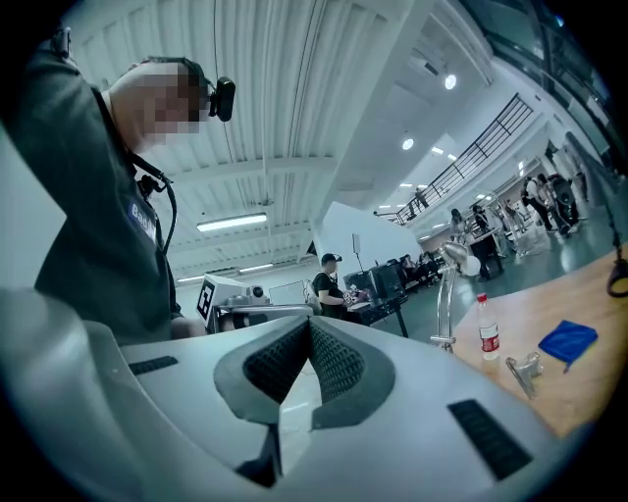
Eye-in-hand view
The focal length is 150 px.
Estimate depth: the point at <288, 198>. Tell me briefly.
About 2.69 m from the camera.
camera to the point at <331, 250> longer than camera to the point at <287, 177>?
Yes
Is it more than 8 m from the camera to the point at <265, 232>?
No
